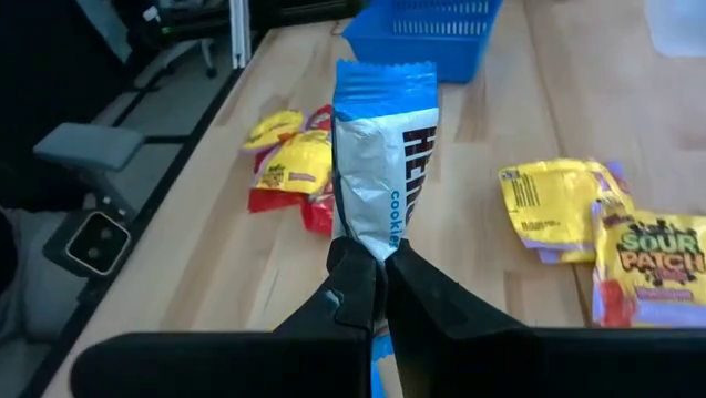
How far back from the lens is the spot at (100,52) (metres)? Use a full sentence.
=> The photo places the spot at (100,52) at a depth of 2.176 m.
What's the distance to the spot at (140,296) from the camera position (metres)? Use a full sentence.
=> From the viewpoint of this photo, the spot at (140,296) is 0.296 m away.
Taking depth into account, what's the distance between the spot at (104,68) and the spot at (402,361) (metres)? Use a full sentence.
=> Between the spot at (104,68) and the spot at (402,361), the distance is 2.772 m.
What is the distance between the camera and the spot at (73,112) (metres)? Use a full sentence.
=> The camera is separated from the spot at (73,112) by 2.038 m.
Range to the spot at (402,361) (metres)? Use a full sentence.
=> From the lens, the spot at (402,361) is about 0.085 m away.
